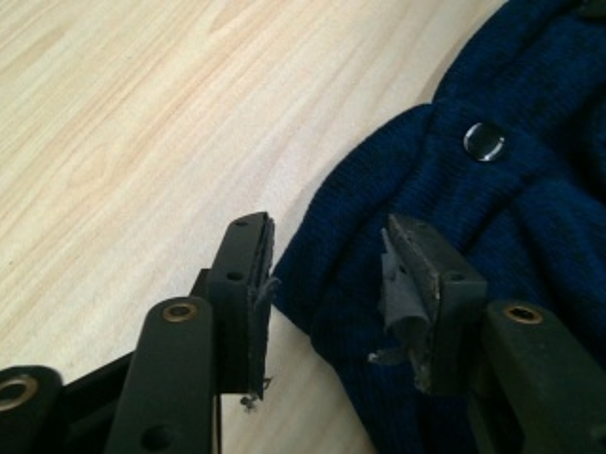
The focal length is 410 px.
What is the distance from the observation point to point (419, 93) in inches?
6.28

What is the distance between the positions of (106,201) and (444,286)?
127mm

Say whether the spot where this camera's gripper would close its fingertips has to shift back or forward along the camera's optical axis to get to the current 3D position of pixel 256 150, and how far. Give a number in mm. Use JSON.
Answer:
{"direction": "forward", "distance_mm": 42}

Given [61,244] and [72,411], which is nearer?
[72,411]

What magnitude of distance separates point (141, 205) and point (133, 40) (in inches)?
3.05

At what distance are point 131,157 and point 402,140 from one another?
10.1cm

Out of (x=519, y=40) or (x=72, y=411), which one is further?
(x=519, y=40)

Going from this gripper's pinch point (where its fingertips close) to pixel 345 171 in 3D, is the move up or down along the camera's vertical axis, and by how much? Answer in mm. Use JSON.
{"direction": "up", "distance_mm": 25}

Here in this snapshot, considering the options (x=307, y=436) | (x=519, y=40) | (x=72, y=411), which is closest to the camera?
(x=72, y=411)

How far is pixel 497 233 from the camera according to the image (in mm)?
116

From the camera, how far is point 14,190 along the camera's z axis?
15.4 cm

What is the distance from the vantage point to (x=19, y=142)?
0.161 m

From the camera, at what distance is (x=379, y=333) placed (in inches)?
4.22

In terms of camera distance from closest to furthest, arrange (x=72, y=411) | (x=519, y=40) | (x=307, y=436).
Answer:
(x=72, y=411) → (x=307, y=436) → (x=519, y=40)

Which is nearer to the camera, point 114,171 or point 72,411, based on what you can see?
point 72,411

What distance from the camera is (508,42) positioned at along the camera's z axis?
0.507ft

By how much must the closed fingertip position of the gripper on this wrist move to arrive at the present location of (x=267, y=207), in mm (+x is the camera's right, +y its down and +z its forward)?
(-20, -14, 35)

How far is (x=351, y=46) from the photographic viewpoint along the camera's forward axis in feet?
0.550

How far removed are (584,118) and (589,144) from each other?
1.5 centimetres

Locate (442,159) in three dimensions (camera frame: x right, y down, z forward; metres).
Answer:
(0.045, -0.022, 0.134)

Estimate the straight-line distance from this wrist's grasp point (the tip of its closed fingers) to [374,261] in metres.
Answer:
0.015

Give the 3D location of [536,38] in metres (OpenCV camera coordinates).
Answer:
(0.085, -0.069, 0.151)

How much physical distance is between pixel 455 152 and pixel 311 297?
0.066 meters

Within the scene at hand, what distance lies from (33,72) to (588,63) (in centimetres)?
21.4

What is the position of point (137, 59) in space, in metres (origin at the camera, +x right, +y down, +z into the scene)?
(-0.070, -0.071, 0.170)

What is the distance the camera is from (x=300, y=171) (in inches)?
5.95

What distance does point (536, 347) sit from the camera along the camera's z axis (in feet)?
0.202
